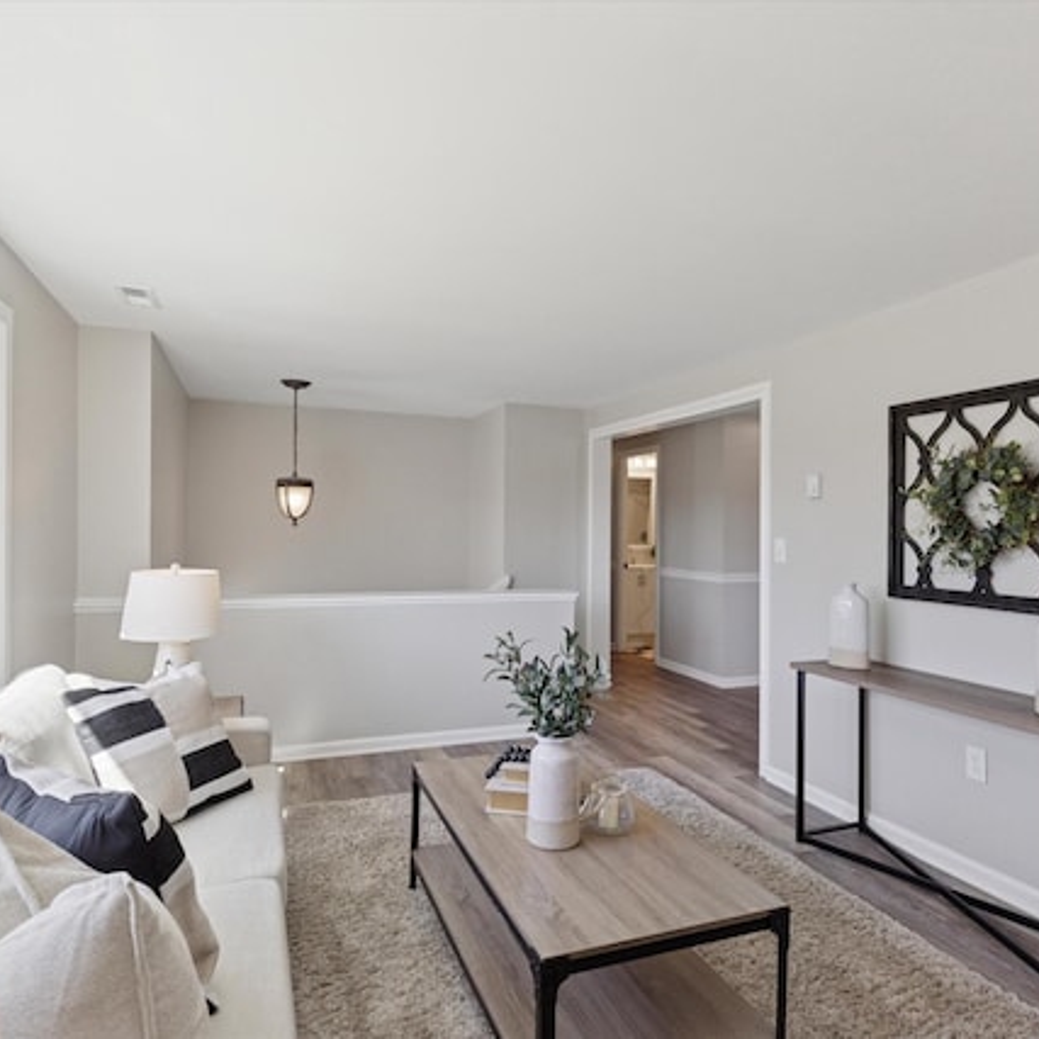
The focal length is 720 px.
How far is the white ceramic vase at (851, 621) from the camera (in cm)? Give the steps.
Edges: (850, 583), (850, 669)
True size ≈ 37.4 cm
Size in pixels = 669 - 583 = 86 px
Distance = focal length · true size / size in pixels = 720 · 37.4 / 86 = 313.1 cm
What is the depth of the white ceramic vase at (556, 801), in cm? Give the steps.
Edges: (554, 737), (552, 850)
True size ≈ 30.5 cm
Size in pixels = √((554 - 552)² + (850 - 737)²) = 113 px
Distance = focal length · true size / size in pixels = 720 · 30.5 / 113 = 194.3 cm
